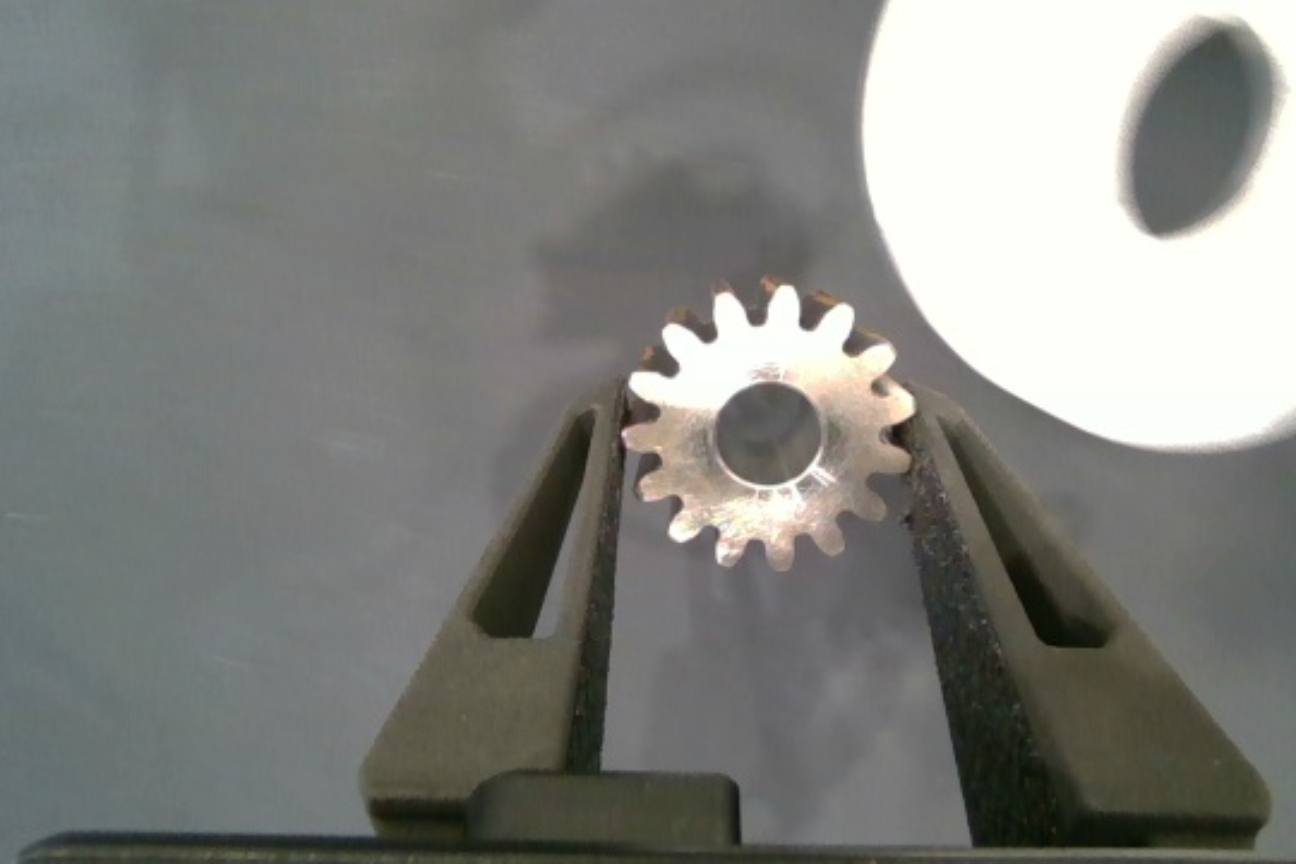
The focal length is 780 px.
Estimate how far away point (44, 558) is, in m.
0.185
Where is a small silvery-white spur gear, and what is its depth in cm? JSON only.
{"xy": [793, 363], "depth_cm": 10.7}
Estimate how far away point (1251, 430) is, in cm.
19.8
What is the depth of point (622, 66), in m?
0.168
